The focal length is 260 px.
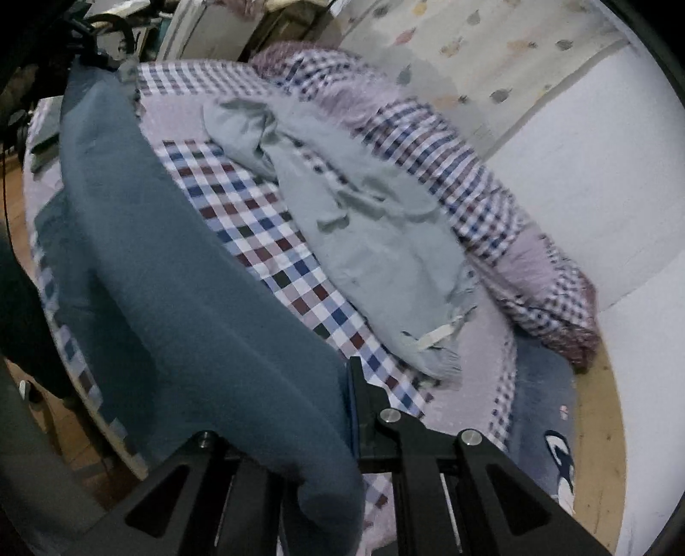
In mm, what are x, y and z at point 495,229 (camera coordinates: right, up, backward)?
(528, 225, -744)

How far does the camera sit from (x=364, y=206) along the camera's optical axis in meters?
0.585

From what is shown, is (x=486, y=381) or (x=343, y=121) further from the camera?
(x=343, y=121)

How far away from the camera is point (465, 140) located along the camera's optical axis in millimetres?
1003

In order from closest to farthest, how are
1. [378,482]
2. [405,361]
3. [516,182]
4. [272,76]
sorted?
[378,482]
[405,361]
[272,76]
[516,182]

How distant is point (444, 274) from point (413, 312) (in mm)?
176

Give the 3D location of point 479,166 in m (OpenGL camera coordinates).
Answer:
(0.561, 0.517, -0.838)

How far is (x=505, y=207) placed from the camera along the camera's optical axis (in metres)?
0.771

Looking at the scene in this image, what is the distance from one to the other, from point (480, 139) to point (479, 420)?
118.9 cm

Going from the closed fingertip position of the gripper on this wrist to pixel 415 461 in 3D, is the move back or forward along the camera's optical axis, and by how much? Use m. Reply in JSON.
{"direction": "back", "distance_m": 0.069}

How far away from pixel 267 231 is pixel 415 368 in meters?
0.383

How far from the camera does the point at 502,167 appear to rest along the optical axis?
0.960 metres

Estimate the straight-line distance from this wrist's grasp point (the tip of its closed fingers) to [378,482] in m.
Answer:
0.327

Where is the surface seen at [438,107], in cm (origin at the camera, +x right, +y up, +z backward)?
(49.9, 94.1, -98.8)

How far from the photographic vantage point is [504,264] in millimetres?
761

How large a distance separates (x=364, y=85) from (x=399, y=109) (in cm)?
16.8

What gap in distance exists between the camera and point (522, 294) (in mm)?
762

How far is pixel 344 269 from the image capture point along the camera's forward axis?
47.8 centimetres

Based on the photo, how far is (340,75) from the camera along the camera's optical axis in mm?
750

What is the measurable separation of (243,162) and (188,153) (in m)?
0.120

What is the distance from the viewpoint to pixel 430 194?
2.365 ft

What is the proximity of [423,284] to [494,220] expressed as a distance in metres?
0.443

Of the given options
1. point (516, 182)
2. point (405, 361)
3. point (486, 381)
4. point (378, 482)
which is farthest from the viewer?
point (516, 182)

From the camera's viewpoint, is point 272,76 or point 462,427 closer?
point 462,427

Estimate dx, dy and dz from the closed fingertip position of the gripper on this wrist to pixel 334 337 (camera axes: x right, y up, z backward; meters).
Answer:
(-0.006, -0.029, -0.291)

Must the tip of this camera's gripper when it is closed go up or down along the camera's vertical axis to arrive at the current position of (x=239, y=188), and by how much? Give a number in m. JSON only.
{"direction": "up", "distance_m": 0.240}

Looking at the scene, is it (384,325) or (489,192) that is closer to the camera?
(384,325)
